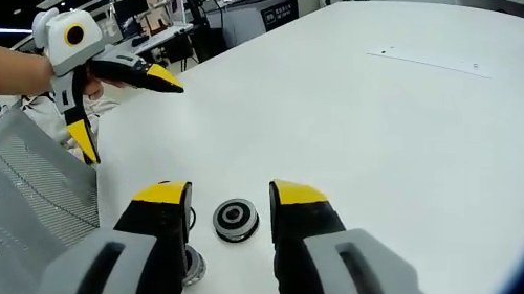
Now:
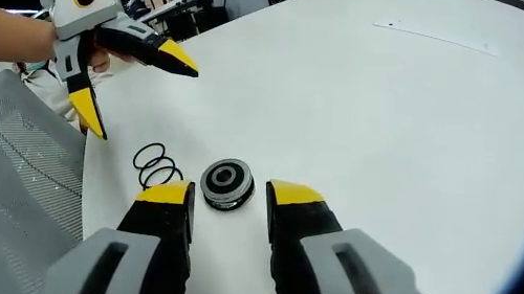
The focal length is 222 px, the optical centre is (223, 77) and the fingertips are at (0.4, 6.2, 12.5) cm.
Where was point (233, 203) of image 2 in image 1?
[241, 237]
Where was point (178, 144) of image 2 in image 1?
[181, 170]
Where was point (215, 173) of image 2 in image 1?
[225, 211]
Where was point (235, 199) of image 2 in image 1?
[243, 233]
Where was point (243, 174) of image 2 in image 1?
[249, 211]
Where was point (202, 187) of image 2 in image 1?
[214, 223]
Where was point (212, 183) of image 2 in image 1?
[222, 220]
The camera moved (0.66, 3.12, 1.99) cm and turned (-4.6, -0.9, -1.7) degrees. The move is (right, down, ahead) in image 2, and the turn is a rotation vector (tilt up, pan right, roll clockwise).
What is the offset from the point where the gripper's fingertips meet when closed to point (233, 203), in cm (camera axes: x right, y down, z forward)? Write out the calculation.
Match in image 1: (241, 237)
Lens distortion: too large to triangulate
Depth by eye ≈ 15.1 cm
Right of the camera ≈ 0.7 cm
Down from the camera ≈ 9.7 cm
Offset = (right, down, depth) − fingertips = (0.7, 9.7, 15.1) − (0.4, 6.2, 12.5) = (0.3, 3.5, 2.6) cm
Between the fingers? no
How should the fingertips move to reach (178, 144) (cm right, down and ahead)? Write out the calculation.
Match in image 1: (181, 170)
Lens distortion: too large to triangulate
Depth by eye ≈ 24.8 cm
Right of the camera ≈ -5.3 cm
Down from the camera ≈ 7.9 cm
Offset = (right, down, depth) − fingertips = (-5.3, 7.9, 24.8) − (0.4, 6.2, 12.5) = (-5.7, 1.7, 12.3) cm
Between the fingers? no
